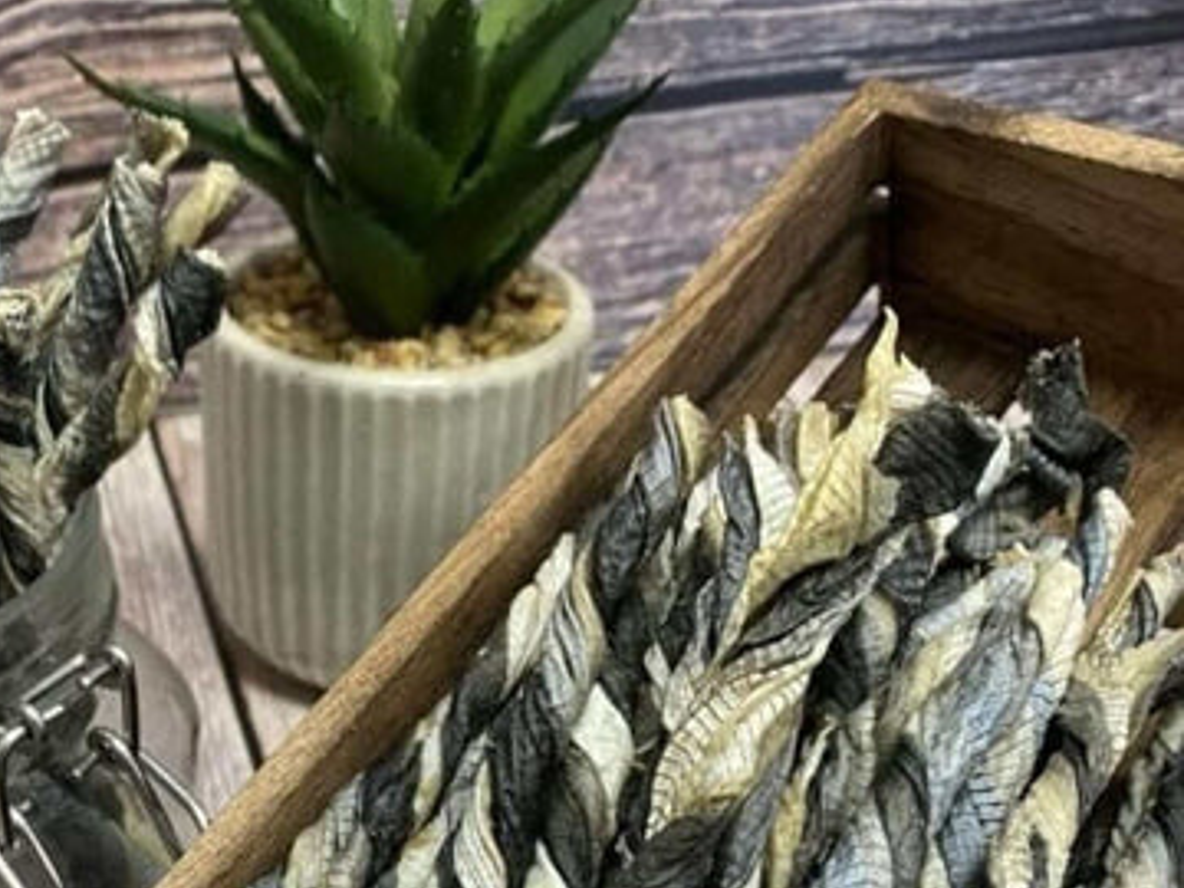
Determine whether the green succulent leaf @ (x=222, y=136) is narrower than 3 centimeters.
Yep
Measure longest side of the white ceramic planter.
Approximately 7.6 centimeters
